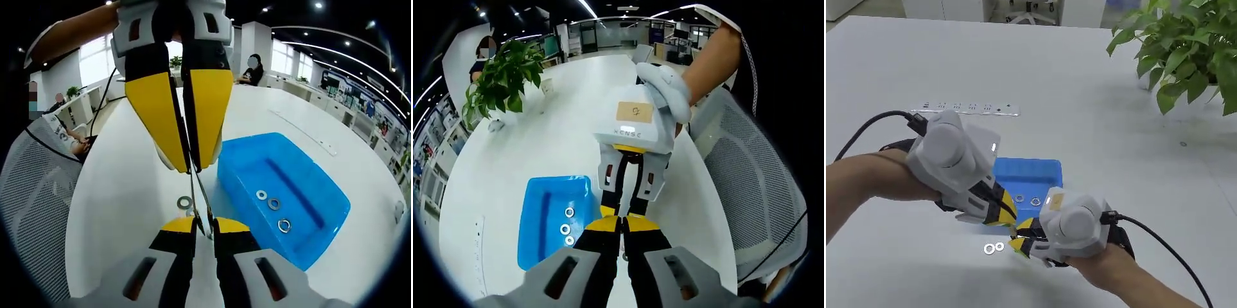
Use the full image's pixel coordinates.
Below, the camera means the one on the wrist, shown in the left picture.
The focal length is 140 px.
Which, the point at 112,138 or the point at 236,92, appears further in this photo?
the point at 236,92

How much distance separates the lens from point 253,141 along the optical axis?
18.9 cm

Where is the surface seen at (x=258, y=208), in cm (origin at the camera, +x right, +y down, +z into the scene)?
(4.4, 4.5, 10.5)

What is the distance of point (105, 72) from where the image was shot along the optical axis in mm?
2724

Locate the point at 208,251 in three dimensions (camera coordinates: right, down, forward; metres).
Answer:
(0.002, 0.097, 0.115)

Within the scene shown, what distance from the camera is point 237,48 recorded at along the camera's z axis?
10.931 feet

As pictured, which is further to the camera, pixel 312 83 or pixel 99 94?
pixel 312 83

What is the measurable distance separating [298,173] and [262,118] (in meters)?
0.244

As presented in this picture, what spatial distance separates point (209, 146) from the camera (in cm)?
6.2

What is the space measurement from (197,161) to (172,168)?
1.3cm

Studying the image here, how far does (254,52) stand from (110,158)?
15.102 ft

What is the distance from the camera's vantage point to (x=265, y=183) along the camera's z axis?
183mm

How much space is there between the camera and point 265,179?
7.44 inches

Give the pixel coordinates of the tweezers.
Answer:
(199, 198)

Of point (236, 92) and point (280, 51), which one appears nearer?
point (236, 92)

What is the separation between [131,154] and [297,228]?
0.968 ft

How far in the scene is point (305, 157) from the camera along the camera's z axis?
0.154 metres

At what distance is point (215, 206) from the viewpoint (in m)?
0.159
